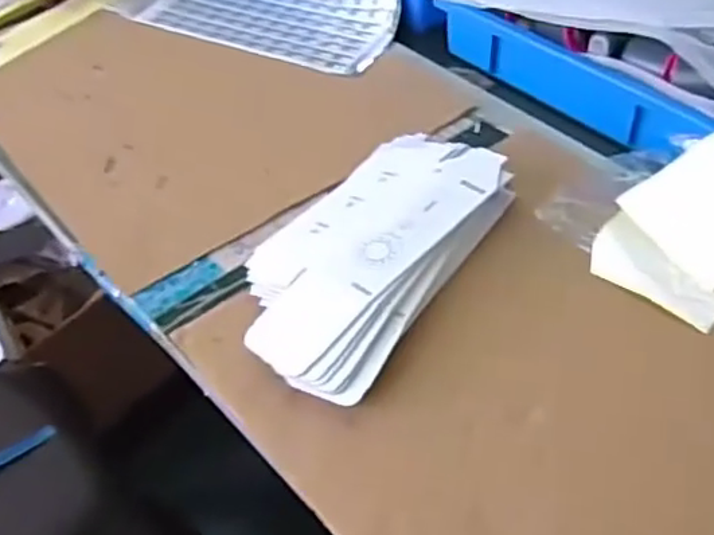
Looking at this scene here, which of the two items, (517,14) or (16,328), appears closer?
(517,14)

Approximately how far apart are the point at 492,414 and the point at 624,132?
0.362 m

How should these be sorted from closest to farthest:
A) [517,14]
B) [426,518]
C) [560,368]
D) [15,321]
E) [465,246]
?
[426,518], [560,368], [465,246], [517,14], [15,321]

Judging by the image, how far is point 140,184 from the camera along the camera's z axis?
0.759 metres

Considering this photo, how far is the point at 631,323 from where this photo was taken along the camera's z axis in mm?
603

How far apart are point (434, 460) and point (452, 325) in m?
0.115

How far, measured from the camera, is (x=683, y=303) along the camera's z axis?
606 mm

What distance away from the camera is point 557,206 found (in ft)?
2.244

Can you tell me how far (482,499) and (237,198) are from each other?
37.4 cm

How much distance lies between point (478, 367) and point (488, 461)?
7.6 cm

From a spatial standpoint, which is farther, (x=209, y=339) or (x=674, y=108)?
(x=674, y=108)

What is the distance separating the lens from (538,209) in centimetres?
68.5

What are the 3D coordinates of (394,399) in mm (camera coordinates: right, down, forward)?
(27, 96, 559)

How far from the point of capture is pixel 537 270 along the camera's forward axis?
2.105 feet

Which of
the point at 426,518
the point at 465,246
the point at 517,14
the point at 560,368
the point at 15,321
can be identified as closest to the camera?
the point at 426,518

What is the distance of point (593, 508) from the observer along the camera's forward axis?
1.624 feet

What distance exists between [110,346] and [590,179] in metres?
0.846

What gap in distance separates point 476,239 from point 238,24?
483 mm

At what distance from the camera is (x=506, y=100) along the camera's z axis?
2.823 ft

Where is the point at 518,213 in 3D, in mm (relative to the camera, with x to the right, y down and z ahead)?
(146, -49, 691)

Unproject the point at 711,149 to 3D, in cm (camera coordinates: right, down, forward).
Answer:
(31.4, -10.4, 66.8)

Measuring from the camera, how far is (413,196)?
0.655 meters

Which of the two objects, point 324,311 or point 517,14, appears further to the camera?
point 517,14
